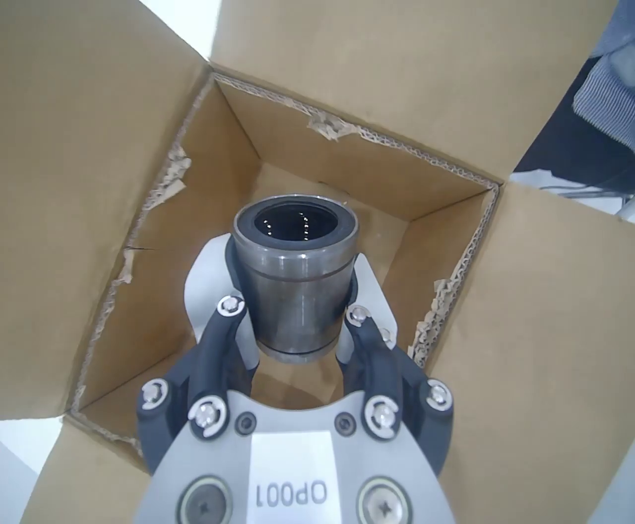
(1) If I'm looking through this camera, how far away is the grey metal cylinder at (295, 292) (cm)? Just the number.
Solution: 9
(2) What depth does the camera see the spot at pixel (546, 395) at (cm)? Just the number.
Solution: 11
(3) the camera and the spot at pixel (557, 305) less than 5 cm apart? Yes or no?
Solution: no
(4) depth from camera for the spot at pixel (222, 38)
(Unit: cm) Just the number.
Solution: 15
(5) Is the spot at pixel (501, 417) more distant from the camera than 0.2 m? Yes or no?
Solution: no
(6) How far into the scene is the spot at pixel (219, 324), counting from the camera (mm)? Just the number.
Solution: 81
